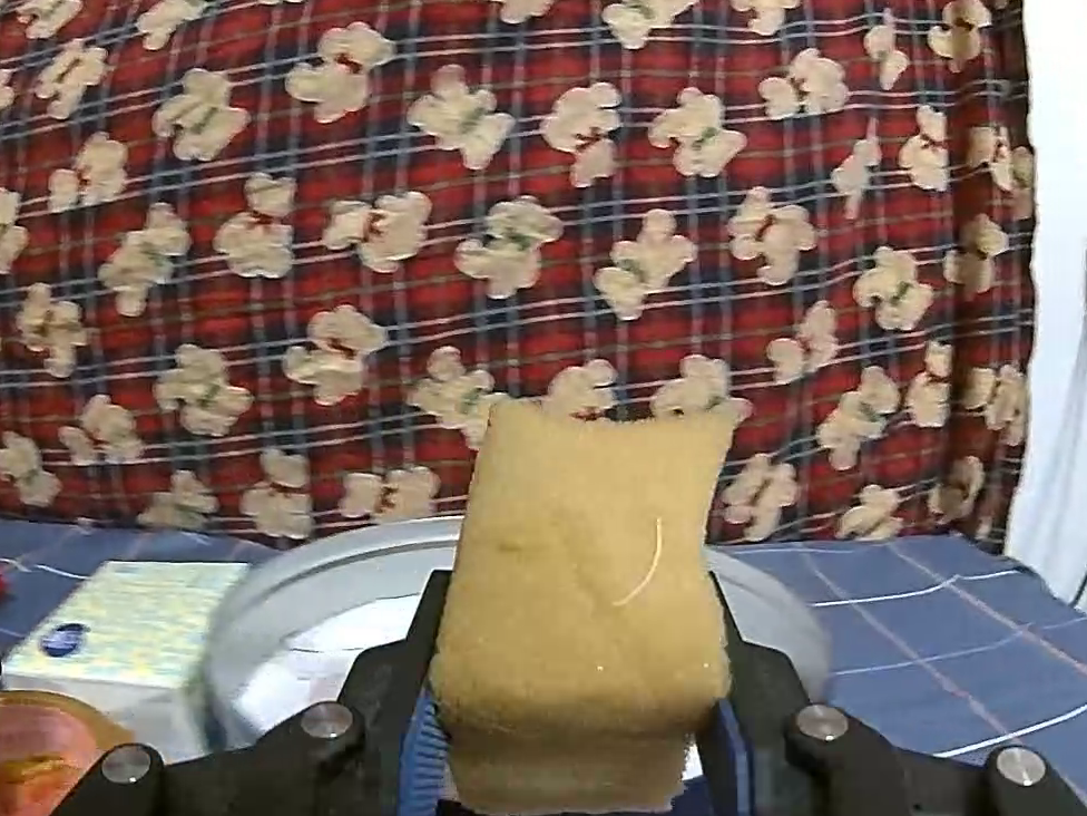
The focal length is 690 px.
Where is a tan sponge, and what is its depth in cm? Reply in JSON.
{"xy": [580, 654], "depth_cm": 8.3}
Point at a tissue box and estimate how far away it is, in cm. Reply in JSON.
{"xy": [123, 644], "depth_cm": 23.4}
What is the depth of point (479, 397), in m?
0.51
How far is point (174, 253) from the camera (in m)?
0.44
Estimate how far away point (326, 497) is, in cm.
51.0
